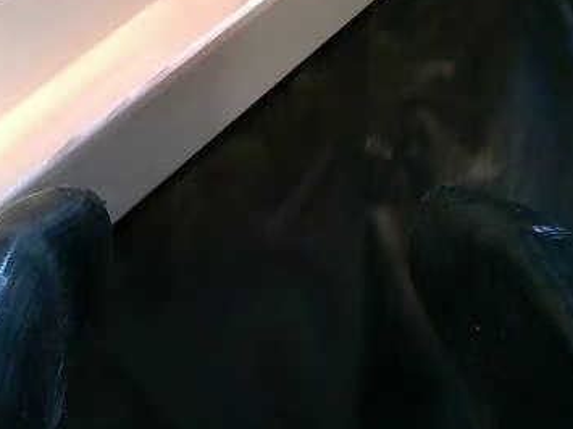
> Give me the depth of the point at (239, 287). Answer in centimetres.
13 cm
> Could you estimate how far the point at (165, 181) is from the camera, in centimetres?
14 cm
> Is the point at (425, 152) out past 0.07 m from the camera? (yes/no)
yes
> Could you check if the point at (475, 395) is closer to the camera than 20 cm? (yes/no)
yes
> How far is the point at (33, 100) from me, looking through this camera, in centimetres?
15 cm
